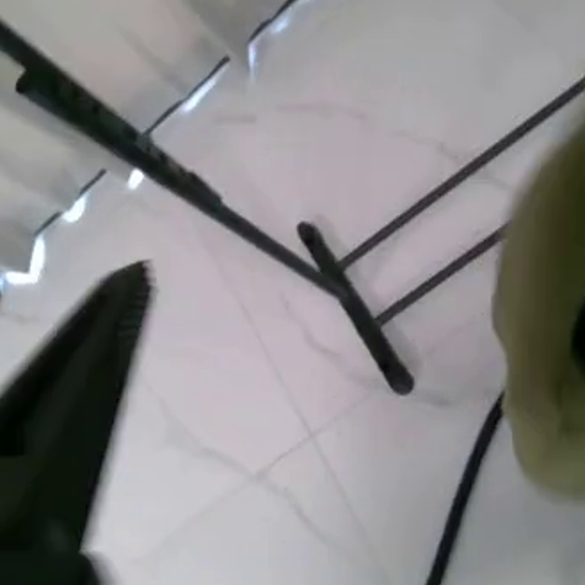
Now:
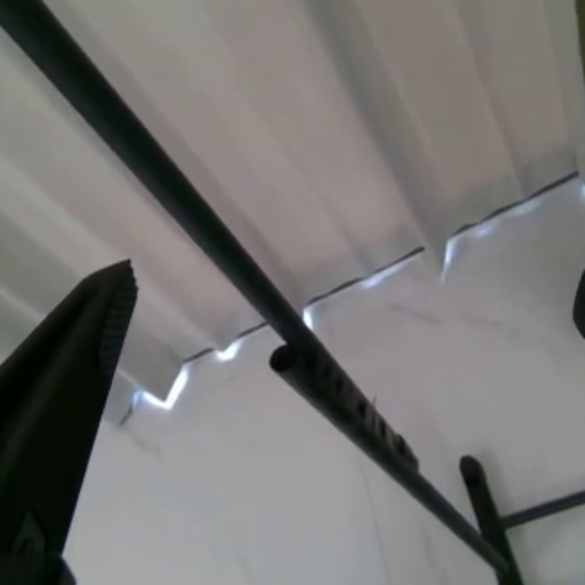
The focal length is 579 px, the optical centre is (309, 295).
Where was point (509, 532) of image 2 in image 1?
[347, 271]
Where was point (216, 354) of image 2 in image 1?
[64, 217]
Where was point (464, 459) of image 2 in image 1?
[301, 225]
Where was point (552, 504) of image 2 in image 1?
[376, 237]
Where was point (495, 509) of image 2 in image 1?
[332, 256]
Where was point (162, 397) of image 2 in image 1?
[25, 270]
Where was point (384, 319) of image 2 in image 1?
[211, 133]
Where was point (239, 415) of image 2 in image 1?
[102, 261]
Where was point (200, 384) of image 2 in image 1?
[57, 249]
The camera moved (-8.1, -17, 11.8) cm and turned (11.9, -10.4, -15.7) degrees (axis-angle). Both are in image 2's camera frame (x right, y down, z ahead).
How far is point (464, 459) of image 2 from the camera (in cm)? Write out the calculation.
In image 1: (301, 225)
Lens distortion: small
With the camera's turn undone = (301, 225) rotated by (-11.9, 10.4, 15.7) degrees = (409, 359)
Parallax in y = 359 - 459 = -100 px
Pixels from centre = 359 - 295 = 64 px
Depth = (focal length · move down - pixels from centre · move ahead) / parallax = (579 · (-17) - 64 · 11.8) / (-100) = (-9843 - 755.2) / (-100) = -10598.2 / (-100) = 106.0 cm
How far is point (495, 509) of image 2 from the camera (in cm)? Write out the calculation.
In image 1: (332, 256)
Lens distortion: small
With the camera's turn undone = (332, 256) rotated by (-11.9, 10.4, 15.7) degrees = (432, 399)
Parallax in y = 399 - 509 = -110 px
Pixels from centre = 399 - 295 = 104 px
Depth = (focal length · move down - pixels from centre · move ahead) / parallax = (579 · (-17) - 104 · 11.8) / (-110) = (-9843 - 1227.2) / (-110) = -11070.2 / (-110) = 100.6 cm
